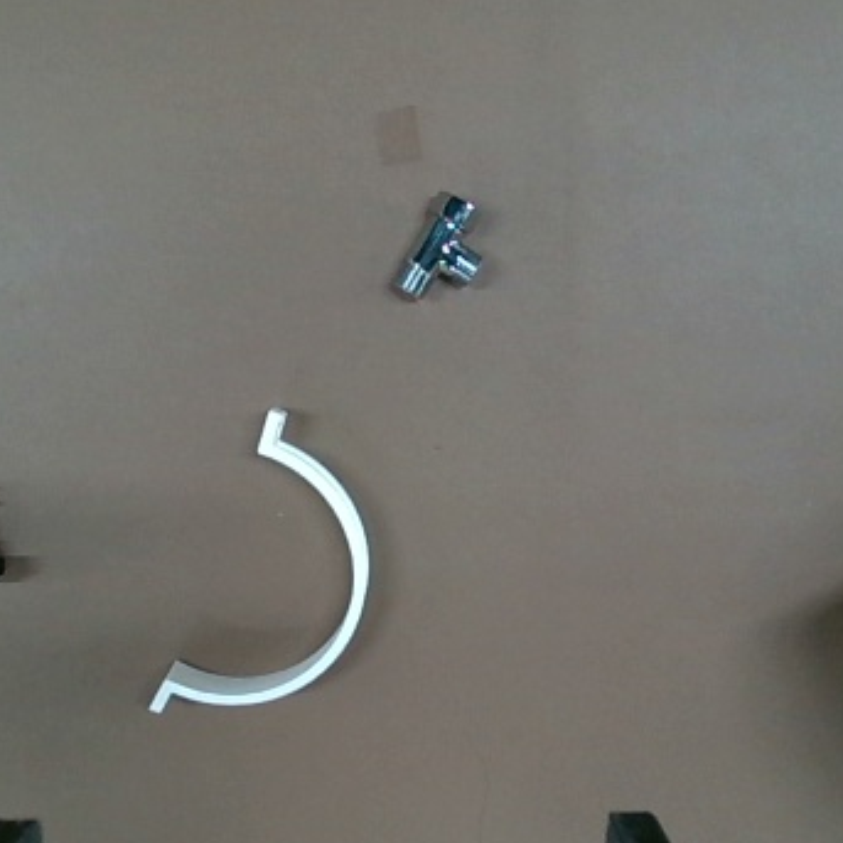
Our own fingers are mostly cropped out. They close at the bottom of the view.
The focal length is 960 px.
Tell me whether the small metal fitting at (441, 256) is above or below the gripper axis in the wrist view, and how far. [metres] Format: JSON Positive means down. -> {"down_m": -0.151}
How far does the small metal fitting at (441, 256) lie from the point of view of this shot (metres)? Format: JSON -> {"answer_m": 0.524}
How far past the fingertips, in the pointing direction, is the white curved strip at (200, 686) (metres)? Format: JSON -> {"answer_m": 0.392}
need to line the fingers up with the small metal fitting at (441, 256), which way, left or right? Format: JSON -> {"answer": "right"}
